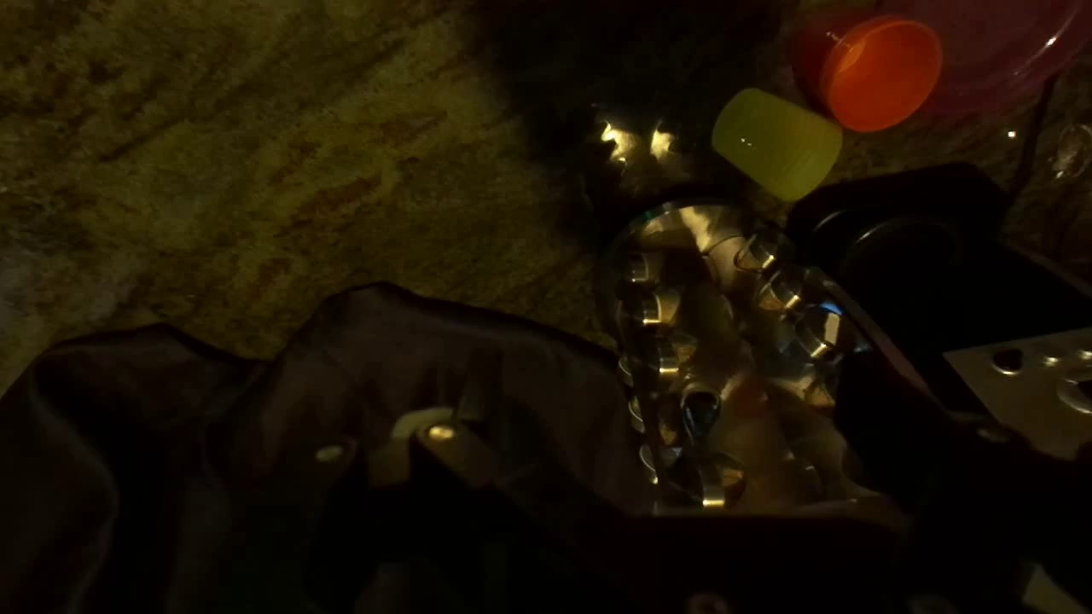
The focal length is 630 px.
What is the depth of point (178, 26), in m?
0.47
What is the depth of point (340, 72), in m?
0.50
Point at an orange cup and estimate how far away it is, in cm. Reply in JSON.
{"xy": [884, 75], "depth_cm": 44.8}
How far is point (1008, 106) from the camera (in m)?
0.58
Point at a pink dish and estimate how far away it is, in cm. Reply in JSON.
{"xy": [1007, 59], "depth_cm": 52.6}
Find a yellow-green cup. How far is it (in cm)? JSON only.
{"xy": [776, 143], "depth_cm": 51.7}
